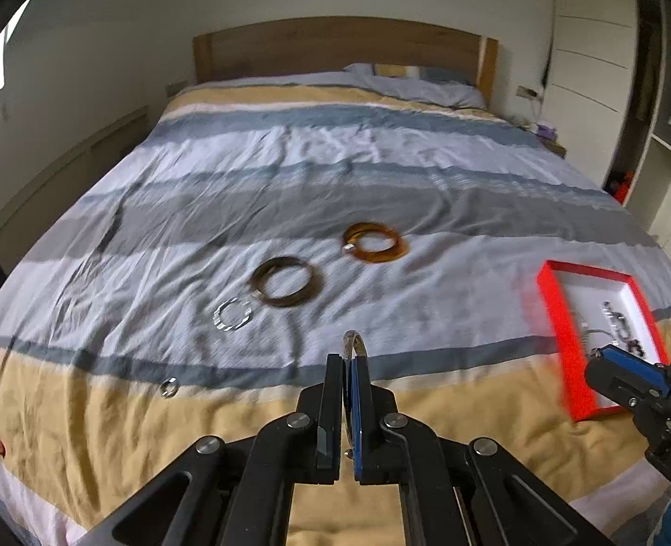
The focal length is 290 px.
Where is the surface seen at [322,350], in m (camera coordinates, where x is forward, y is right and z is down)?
(0.264, -0.013, 0.072)

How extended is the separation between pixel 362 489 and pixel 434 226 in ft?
1.18

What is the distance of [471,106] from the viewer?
1223 mm

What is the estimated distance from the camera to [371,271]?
33.8cm

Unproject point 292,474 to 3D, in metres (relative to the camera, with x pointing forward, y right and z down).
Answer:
(0.063, -0.012, 0.053)

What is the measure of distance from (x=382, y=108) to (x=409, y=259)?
0.94 m

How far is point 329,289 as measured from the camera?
1.040 feet

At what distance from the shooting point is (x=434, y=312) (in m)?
0.29

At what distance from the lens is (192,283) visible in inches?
12.65

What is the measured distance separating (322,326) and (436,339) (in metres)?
0.11

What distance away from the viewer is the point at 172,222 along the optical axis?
422 millimetres

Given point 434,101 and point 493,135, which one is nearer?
point 493,135

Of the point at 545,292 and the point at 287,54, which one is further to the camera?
the point at 287,54

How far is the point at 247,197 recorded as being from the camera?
47.4cm

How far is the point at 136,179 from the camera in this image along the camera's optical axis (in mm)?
576

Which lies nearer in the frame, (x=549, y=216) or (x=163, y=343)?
(x=163, y=343)

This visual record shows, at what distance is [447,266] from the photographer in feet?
1.14

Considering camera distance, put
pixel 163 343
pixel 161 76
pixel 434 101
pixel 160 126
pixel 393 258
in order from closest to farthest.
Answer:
pixel 163 343, pixel 393 258, pixel 160 126, pixel 434 101, pixel 161 76

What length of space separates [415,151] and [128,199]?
0.68 metres

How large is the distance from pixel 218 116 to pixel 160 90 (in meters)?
1.05

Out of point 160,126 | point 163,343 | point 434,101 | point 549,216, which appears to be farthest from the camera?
point 434,101

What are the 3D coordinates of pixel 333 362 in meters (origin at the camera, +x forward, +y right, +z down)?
(0.112, -0.001, 0.036)

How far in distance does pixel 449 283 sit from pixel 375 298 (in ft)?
0.31
